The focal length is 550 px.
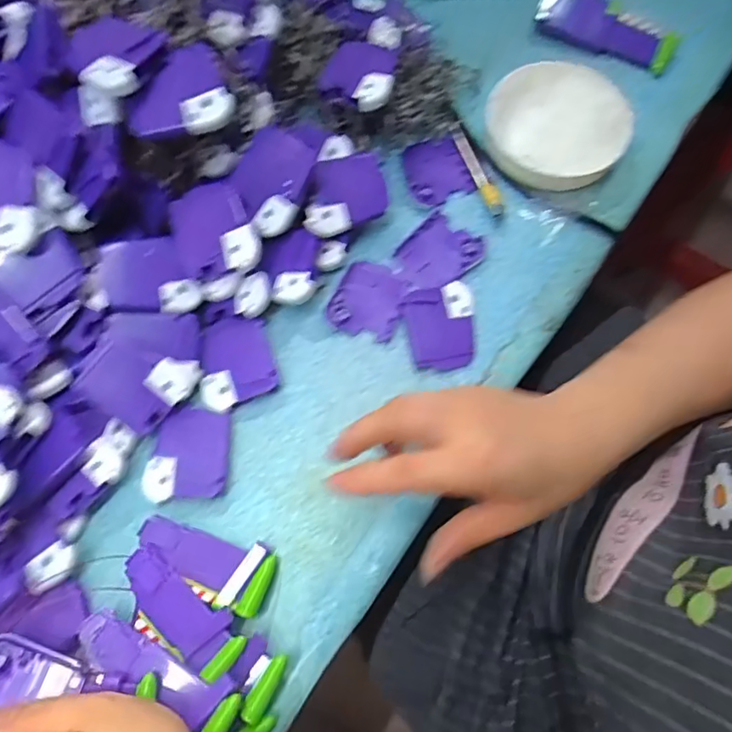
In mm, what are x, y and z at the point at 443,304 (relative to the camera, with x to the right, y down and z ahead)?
(56, -45, 395)

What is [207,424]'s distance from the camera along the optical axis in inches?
14.59

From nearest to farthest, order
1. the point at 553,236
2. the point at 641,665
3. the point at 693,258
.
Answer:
1. the point at 641,665
2. the point at 553,236
3. the point at 693,258

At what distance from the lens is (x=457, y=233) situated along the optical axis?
41.9cm

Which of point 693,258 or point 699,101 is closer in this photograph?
point 699,101

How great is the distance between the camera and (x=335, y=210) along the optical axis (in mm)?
392

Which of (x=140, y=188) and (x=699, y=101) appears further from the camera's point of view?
(x=699, y=101)

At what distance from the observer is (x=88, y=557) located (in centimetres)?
33.9

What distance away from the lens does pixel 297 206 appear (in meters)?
0.372

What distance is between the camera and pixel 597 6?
0.463 meters

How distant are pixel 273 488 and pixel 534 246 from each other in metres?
0.262

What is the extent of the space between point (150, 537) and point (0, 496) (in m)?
0.089

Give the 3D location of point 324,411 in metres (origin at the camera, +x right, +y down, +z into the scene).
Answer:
(-0.029, 0.032, 0.383)

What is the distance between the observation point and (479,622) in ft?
1.359

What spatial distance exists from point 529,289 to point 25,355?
342 millimetres

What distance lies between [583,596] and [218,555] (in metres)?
0.230

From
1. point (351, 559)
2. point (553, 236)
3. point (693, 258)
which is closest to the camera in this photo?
point (351, 559)

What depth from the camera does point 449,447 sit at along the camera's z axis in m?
0.280

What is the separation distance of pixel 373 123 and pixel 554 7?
19.6 centimetres

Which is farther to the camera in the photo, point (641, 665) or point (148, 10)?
point (148, 10)

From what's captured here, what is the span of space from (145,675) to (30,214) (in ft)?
0.889

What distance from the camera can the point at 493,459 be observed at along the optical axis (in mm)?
278

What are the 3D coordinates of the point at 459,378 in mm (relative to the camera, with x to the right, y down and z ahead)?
(67, 9, 388)
